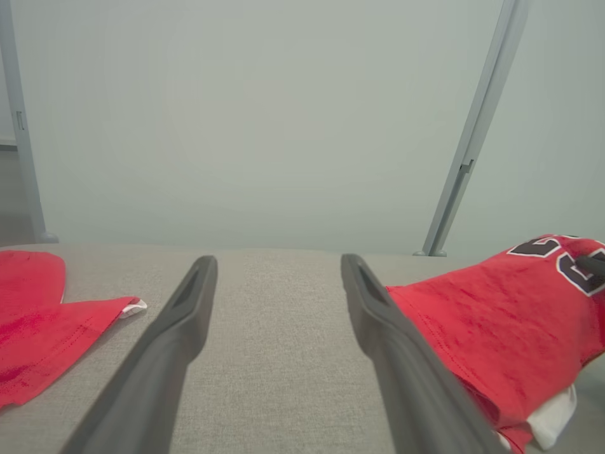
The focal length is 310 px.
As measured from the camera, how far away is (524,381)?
0.767 ft

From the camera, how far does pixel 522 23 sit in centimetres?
70.1

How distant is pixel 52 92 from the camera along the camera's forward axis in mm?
565

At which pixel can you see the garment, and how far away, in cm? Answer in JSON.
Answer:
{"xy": [512, 316], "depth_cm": 26.7}

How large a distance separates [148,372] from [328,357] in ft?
0.773

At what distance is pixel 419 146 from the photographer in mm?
768

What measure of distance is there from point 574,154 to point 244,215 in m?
0.883

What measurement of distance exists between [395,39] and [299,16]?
8.08 inches

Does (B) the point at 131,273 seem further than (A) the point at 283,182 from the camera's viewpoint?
No

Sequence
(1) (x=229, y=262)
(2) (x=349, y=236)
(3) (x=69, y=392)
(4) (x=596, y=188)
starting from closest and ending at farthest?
(3) (x=69, y=392)
(1) (x=229, y=262)
(2) (x=349, y=236)
(4) (x=596, y=188)

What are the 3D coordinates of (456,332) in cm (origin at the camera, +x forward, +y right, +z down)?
(27.6, 13.5, 9.3)

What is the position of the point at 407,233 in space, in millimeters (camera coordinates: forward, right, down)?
(857, 279, 19)

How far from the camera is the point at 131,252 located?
409 millimetres

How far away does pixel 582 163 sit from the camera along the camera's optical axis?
2.857 feet

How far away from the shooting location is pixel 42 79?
21.80 inches

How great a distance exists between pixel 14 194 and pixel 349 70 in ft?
5.825

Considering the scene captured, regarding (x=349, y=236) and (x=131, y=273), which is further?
(x=349, y=236)

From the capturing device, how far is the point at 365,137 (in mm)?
731
